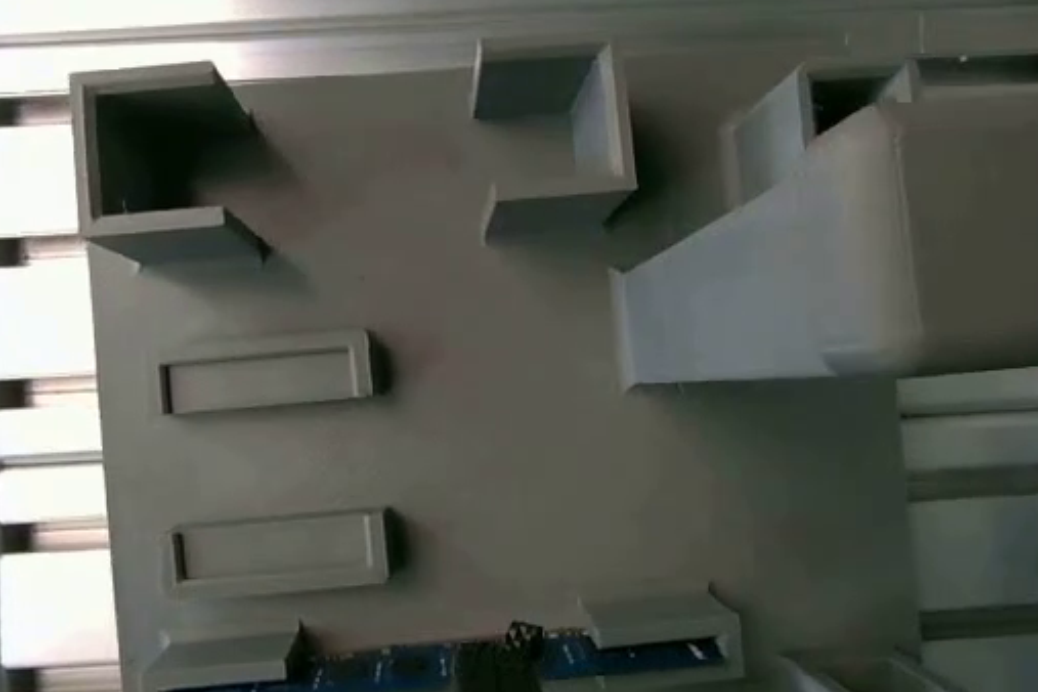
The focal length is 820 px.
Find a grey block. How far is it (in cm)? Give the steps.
Position in the image: (289, 553)
Opposite edges: (171, 564), (387, 546)
Apparent size = √((387 − 171)² + (564 − 546)²) = 217 px
Real size ≈ 5.5 cm
Distance = focal length × real size ÷ apparent size = 820 × 5.5 ÷ 217 = 20.8 cm
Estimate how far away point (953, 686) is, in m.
0.192
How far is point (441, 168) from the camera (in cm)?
22.1
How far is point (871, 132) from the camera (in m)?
0.084
